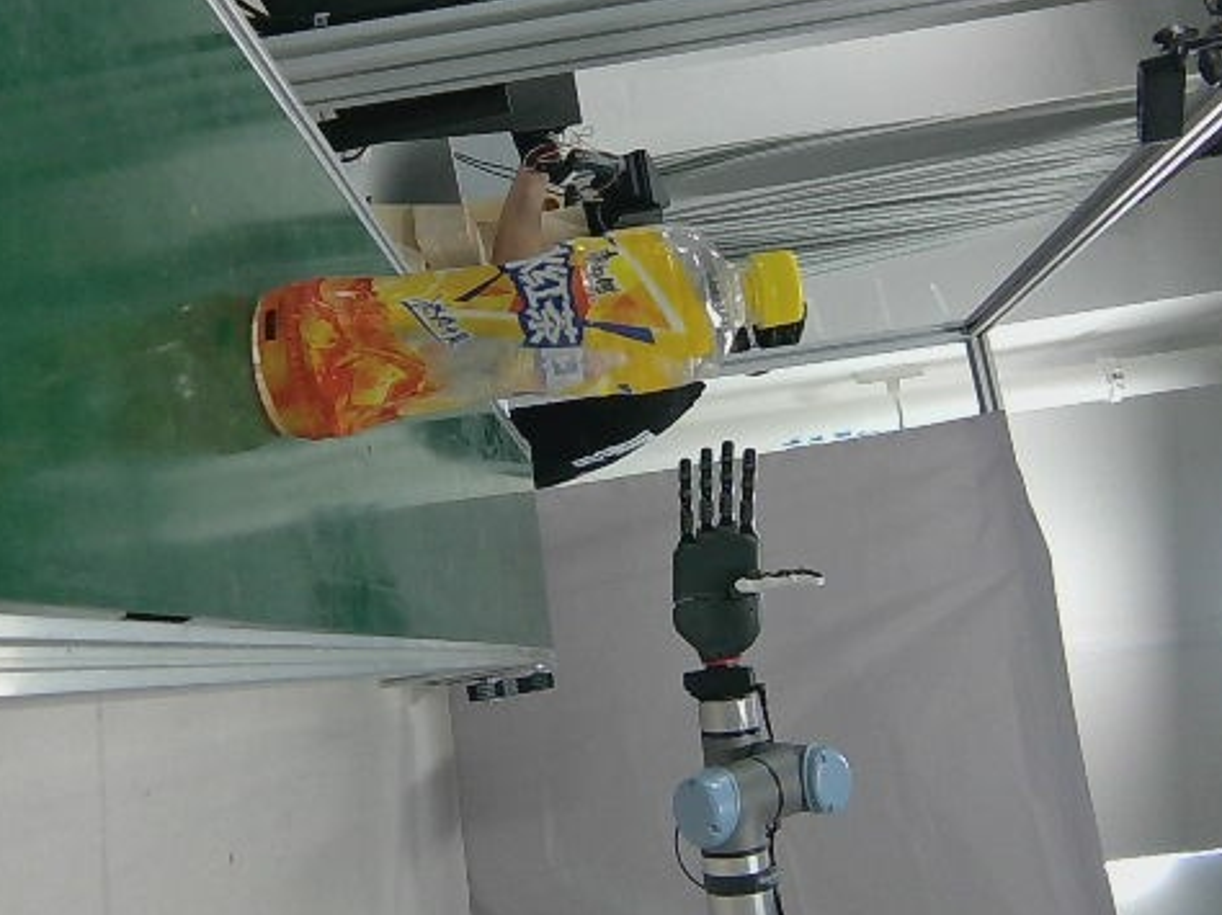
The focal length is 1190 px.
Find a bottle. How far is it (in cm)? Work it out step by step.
Pixel: (638, 310)
Endpoints: (253, 365), (799, 287)
Apparent span = √((799 - 253)² + (365 - 287)²) = 552 px
Real span ≈ 22.1 cm
Distance from the camera = focal length × real span / apparent span = 1190 × 22.1 / 552 = 47.6 cm
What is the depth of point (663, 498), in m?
1.918
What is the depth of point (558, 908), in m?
1.802
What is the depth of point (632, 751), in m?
1.839
